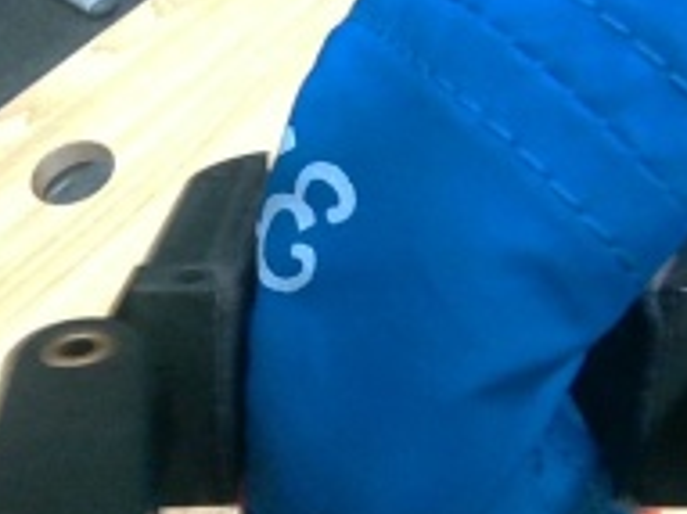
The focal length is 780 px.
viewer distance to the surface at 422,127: 7.2 cm.
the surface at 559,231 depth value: 7.0 cm.
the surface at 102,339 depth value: 7.4 cm.
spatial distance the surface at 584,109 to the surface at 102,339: 4.9 cm.
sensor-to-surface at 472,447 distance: 8.2 cm.
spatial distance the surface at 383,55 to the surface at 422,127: 0.8 cm.
